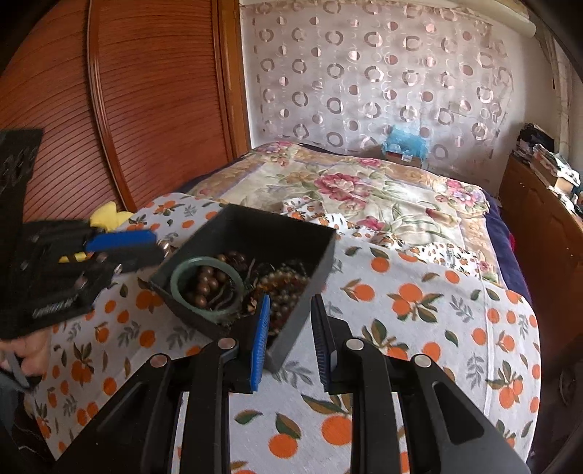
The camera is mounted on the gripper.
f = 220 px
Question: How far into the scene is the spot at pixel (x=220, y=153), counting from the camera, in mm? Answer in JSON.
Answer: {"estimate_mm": 1178}

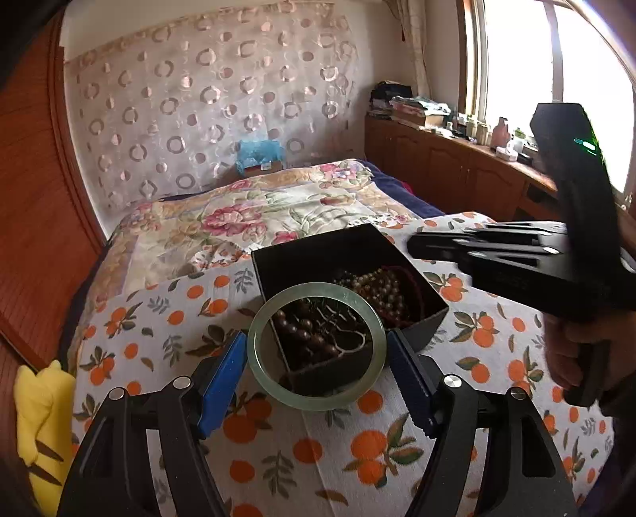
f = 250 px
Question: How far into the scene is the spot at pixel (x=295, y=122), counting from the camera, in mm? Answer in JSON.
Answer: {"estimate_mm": 1711}

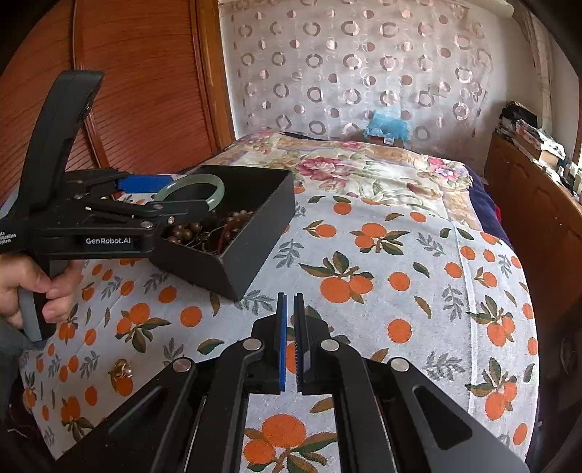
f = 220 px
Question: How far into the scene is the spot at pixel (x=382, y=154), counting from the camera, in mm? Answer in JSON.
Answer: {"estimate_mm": 1062}

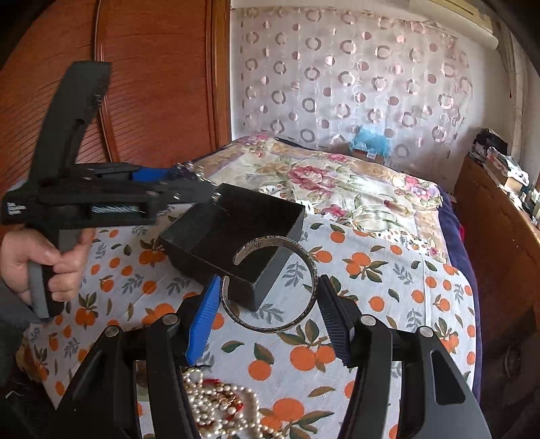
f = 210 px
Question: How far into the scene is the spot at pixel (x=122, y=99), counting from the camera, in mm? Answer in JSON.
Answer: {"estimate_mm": 593}

